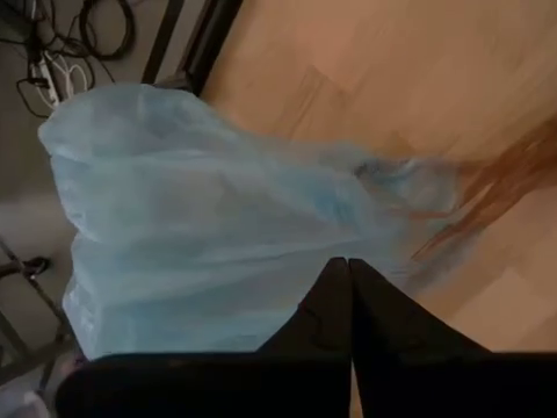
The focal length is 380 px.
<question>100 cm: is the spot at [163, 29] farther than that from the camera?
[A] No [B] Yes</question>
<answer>[B] Yes</answer>
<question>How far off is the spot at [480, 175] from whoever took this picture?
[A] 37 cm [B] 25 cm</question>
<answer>[B] 25 cm</answer>
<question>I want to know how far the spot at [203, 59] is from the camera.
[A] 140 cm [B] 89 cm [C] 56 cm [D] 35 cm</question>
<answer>[D] 35 cm</answer>
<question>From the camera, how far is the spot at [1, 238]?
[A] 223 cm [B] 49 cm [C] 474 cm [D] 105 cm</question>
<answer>[A] 223 cm</answer>
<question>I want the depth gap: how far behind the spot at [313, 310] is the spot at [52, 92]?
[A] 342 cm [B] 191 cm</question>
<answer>[B] 191 cm</answer>
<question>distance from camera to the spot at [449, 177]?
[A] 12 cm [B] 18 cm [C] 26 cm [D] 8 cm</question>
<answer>[C] 26 cm</answer>
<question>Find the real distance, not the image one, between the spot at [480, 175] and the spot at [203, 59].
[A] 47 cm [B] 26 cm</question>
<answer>[B] 26 cm</answer>
